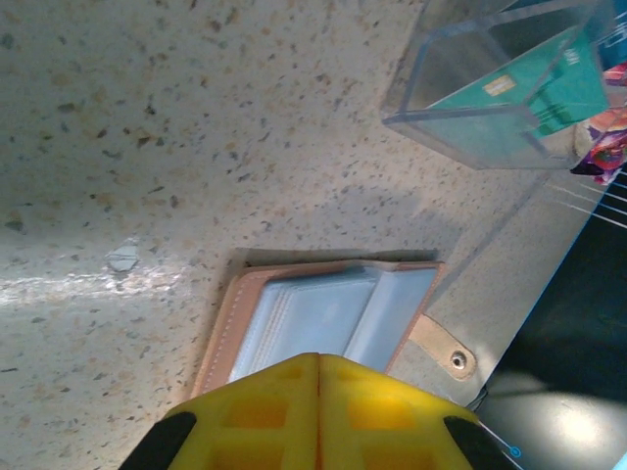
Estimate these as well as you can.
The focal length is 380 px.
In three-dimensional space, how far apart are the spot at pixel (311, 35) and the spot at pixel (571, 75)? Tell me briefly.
Approximately 100 millimetres.
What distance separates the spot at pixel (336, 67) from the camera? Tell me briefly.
Roughly 119 millimetres from the viewpoint.
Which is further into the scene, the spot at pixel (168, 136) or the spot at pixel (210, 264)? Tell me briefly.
The spot at pixel (210, 264), by depth.
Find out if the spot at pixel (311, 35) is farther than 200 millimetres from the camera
No.
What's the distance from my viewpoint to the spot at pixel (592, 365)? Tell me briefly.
I'd estimate 604 millimetres.
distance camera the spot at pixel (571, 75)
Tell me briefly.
The depth is 138 millimetres.
